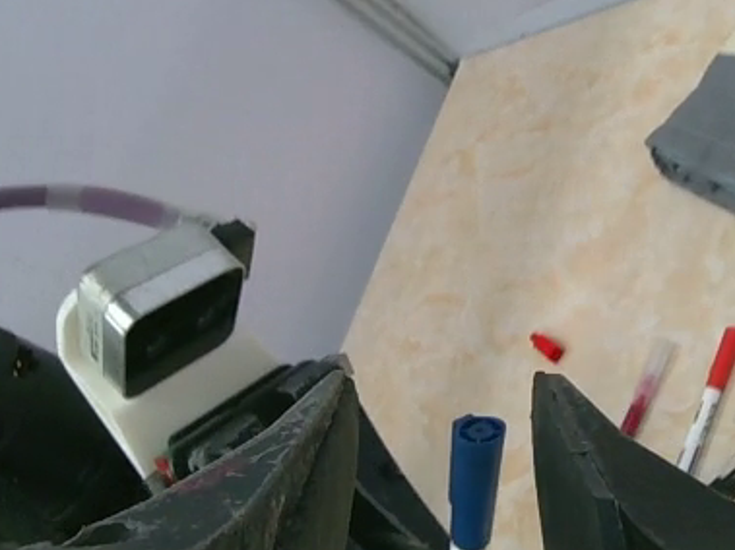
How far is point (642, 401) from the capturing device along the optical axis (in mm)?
495

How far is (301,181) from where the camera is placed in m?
0.924

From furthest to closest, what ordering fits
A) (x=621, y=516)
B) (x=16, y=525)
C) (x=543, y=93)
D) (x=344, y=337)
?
(x=344, y=337) > (x=543, y=93) > (x=16, y=525) > (x=621, y=516)

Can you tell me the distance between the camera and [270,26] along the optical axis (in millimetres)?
906

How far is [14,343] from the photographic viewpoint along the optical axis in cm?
28.8

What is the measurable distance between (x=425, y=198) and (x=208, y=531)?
0.805 meters

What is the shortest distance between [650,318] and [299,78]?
0.555 meters

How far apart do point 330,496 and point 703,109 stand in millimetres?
517

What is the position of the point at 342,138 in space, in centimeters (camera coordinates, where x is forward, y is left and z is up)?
(95.1, 2.9, 16.9)

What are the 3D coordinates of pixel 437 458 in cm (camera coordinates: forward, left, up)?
(65.2, -6.1, -15.8)

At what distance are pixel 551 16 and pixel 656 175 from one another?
31.4 centimetres

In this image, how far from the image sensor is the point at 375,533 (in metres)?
0.243

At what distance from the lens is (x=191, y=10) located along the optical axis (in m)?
0.860

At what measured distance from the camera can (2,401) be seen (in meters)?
0.279

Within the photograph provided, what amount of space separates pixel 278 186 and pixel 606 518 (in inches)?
33.53

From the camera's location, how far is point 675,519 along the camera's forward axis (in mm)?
73

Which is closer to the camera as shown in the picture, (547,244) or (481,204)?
(547,244)

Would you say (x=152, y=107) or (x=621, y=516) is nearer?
(x=621, y=516)

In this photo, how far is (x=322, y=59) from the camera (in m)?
0.938

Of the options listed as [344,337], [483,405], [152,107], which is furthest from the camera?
[344,337]

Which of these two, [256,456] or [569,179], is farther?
[569,179]

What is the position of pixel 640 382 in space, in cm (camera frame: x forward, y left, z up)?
(50.4, -18.8, -7.4)

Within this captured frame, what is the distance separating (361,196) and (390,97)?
5.41 inches
